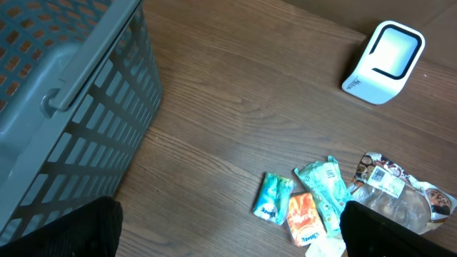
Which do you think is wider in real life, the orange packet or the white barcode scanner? the white barcode scanner
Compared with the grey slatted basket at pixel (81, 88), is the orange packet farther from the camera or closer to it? farther
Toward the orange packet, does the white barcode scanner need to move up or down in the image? down
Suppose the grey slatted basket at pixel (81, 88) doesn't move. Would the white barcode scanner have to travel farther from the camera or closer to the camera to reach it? closer
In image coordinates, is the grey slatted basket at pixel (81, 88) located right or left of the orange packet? left
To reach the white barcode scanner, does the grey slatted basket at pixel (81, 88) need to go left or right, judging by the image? right
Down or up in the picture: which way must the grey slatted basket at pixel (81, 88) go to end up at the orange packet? down
